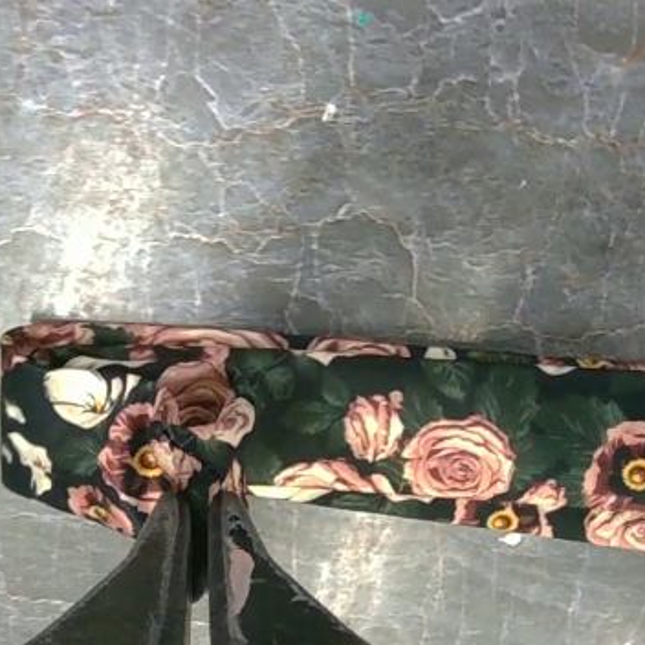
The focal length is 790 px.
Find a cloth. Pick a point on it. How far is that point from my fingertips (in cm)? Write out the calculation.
Where the fingertips would meet: at (199, 511), depth ≈ 14.9 cm
Cloth: at (508, 442), depth ≈ 16.8 cm
Forward = object depth - fingertip depth = 16.8 - 14.9 = 1.9 cm
Right of the fingertips ≈ 6.5 cm
Down from the fingertips ≈ -1.2 cm
Distance = sqrt(forward^2 + right^2 + down^2) = sqrt(1.9^2 + 6.5^2 + (-1.2)^2) = 6.9 cm
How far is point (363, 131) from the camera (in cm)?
16.4
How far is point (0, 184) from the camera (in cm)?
17.2
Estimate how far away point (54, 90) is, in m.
0.165
